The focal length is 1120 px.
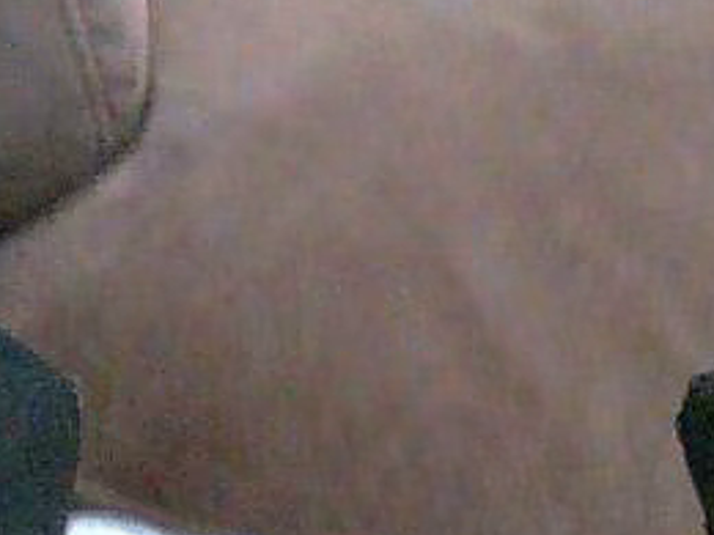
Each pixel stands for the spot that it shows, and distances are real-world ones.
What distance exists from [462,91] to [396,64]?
0.109 feet

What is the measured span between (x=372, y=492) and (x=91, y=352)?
99 millimetres

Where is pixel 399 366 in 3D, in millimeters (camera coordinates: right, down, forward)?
(11, 29, 319)

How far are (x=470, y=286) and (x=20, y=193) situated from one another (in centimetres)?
15.2

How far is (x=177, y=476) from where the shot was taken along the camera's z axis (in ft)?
1.04

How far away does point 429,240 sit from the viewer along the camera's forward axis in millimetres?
346

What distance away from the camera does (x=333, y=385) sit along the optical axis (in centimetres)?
31.8

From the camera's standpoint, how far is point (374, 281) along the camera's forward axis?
13.30 inches

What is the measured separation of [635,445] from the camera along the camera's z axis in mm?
301

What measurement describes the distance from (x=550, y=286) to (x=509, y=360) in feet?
0.09

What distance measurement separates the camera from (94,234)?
0.37 meters

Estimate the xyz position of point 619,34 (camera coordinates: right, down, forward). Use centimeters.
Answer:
(9.4, -8.4, 41.4)

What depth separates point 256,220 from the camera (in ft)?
1.19

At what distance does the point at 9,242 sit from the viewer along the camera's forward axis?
37.3 centimetres

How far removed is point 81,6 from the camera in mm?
346

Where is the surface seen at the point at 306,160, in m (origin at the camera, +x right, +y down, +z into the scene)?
(-0.018, -0.036, 0.380)
